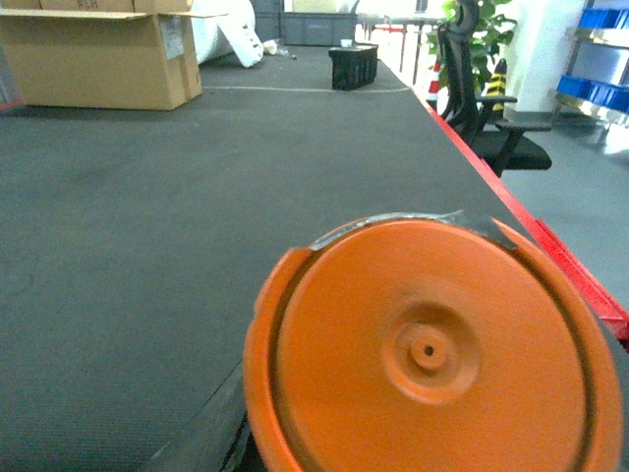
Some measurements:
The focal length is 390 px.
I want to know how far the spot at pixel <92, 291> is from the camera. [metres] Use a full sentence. Measured from the camera, the spot at pixel <92, 291> is 0.459m away.
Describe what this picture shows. A large round orange object fills the foreground over a wide dark grey surface, with cardboard boxes, a black basket, a desk chair, a plant and blue bins in the background.
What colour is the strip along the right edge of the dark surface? Red
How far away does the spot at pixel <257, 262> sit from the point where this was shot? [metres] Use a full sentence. The camera is separated from the spot at pixel <257, 262> by 0.516m.
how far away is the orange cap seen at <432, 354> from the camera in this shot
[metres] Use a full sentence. In this image, the depth of the orange cap seen at <432, 354> is roughly 0.067m.
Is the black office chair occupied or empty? The black office chair is empty.
